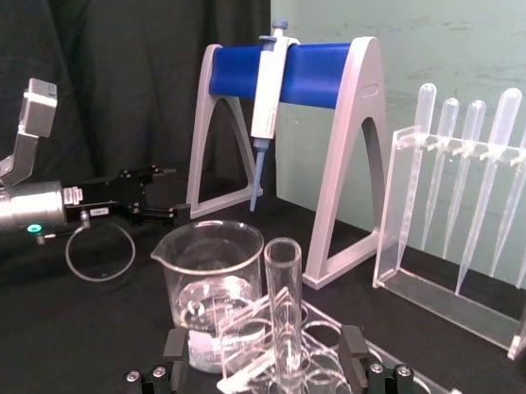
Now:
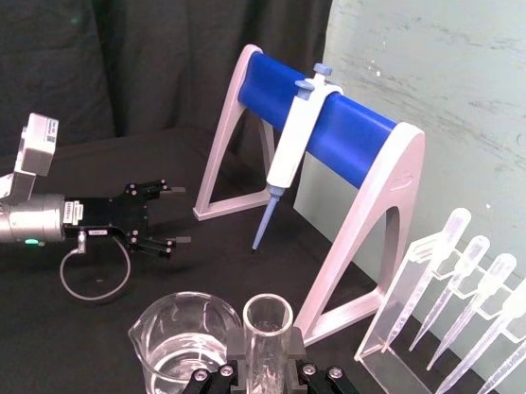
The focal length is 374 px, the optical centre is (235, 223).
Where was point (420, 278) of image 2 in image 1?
[411, 166]
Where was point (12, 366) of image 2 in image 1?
[27, 354]
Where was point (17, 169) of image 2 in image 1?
[21, 132]
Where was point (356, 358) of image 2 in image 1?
[374, 285]
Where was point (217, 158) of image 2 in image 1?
[199, 151]
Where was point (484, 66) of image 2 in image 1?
[410, 44]
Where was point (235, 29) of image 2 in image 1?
[191, 65]
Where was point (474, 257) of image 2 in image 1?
[451, 117]
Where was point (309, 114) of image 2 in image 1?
[277, 63]
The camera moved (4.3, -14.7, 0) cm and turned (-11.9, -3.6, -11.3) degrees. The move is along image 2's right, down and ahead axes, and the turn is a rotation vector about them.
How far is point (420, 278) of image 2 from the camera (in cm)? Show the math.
Match in image 1: (411, 166)
Lens distortion: small
Without the rotation = (411, 166) rotated by (11.9, 3.6, 11.3) degrees = (466, 122)
Parallax in y = 122 − 278 = -156 px
Pixels from centre = 122 − 223 = -101 px
Depth = (focal length × move down − pixels from centre × move ahead) ÷ parallax = (374 × (-14.7) − (-101) × 0) ÷ (-156) = (-5497.8 − 0) ÷ (-156) = -5497.8 ÷ (-156) = 35.2 cm
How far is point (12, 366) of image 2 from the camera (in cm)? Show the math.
Match in image 1: (27, 354)
Lens distortion: small
Without the rotation = (27, 354) rotated by (11.9, 3.6, 11.3) degrees = (51, 232)
Parallax in y = 232 − 366 = -134 px
Pixels from centre = 232 − 223 = 9 px
Depth = (focal length × move down − pixels from centre × move ahead) ÷ parallax = (374 × (-14.7) − 9 × 0) ÷ (-134) = (-5497.8 − 0) ÷ (-134) = -5497.8 ÷ (-134) = 41.0 cm
